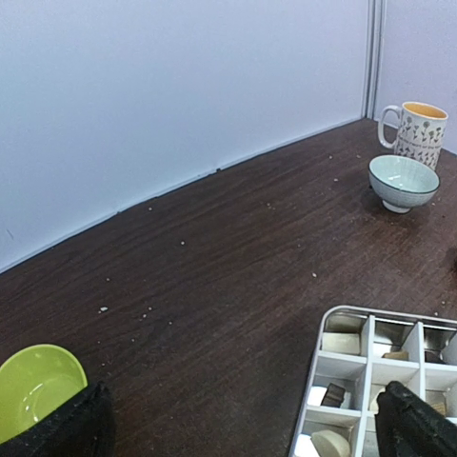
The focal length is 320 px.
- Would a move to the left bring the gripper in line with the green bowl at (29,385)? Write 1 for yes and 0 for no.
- 1
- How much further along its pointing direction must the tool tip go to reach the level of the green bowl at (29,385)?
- I'd say 9.8 cm.
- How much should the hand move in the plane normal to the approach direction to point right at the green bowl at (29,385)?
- It's 21.3 cm left and 14.7 cm down.
